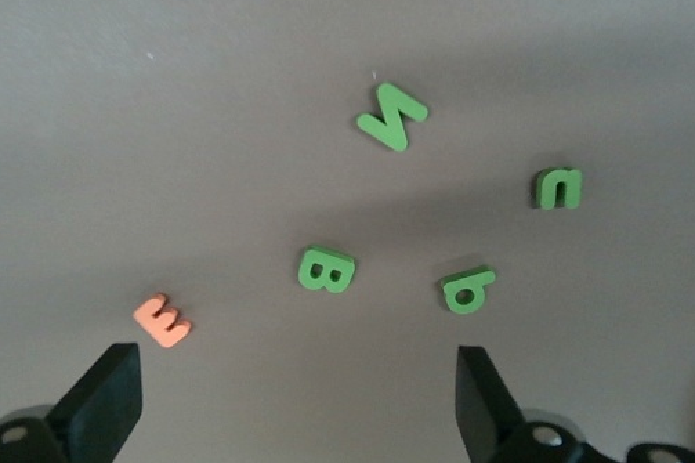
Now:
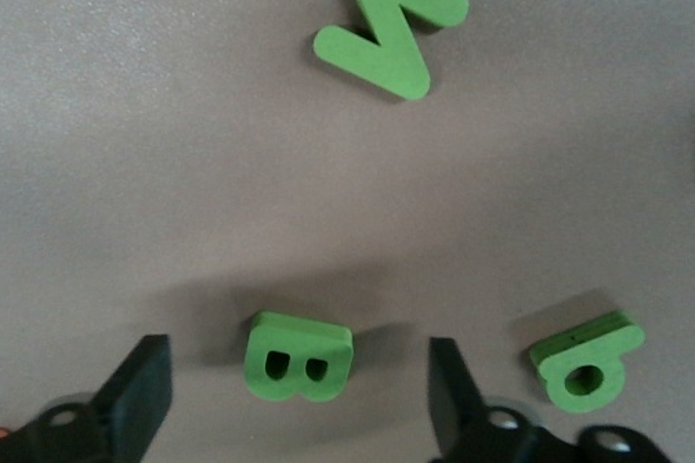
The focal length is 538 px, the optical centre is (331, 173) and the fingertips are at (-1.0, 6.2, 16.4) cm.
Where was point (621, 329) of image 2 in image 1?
[484, 272]
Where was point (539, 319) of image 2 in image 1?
[446, 265]
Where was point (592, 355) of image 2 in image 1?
[469, 284]
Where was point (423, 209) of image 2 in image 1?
[397, 202]
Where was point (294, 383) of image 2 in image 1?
[323, 281]
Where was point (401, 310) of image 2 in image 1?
[380, 251]
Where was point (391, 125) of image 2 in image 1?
[387, 160]
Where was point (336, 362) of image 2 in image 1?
[345, 273]
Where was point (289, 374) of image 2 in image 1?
[321, 276]
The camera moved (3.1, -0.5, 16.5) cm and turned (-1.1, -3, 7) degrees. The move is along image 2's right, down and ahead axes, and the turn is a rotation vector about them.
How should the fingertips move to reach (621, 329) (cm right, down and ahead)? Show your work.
Match in image 1: (484, 272)
Lens distortion: small
Without the rotation = (484, 272) rotated by (1.1, 3, -7) degrees = (525, 242)
Shift in x = 525 - 621 = -96 px
Pixels from centre = 525 - 331 = 194 px
Depth = (focal length * move right - pixels from centre * move ahead) / shift = (538 * 3.1 - 194 * 16.5) / (-96) = (1667.8 - 3201) / (-96) = -1533.2 / (-96) = 16.0 cm
Right of the camera ~ 8.8 cm
Down from the camera ~ 4.7 cm
From the fingertips = (right, down, depth) - fingertips = (8.8, 4.7, 16.0) - (-1.0, 6.2, 16.4) = (9.8, -1.5, -0.4) cm
Would the fingertips close on that exact spot? no
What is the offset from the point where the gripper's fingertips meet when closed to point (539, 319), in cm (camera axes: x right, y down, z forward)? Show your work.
Match in image 1: (446, 265)
Lens distortion: small
Without the rotation = (446, 265) rotated by (1.1, 3, -7) degrees = (485, 239)
Shift in y = 239 - 319 = -80 px
Pixels from centre = 239 - 173 = 66 px
Depth = (focal length * move down - pixels from centre * move ahead) / shift = (538 * (-0.5) - 66 * 16.5) / (-80) = (-269 - 1089) / (-80) = -1358 / (-80) = 17.0 cm
Right of the camera = (x - centre x) * depth / focal length = (539 - 331) * 17.0 / 538 = 6.6 cm
Down from the camera = (y - centre y) * depth / focal length = (319 - 173) * 17.0 / 538 = 4.6 cm
From the fingertips = (right, down, depth) - fingertips = (6.6, 4.6, 17.0) - (-1.0, 6.2, 16.4) = (7.6, -1.6, 0.6) cm
Would the fingertips close on that exact spot? no
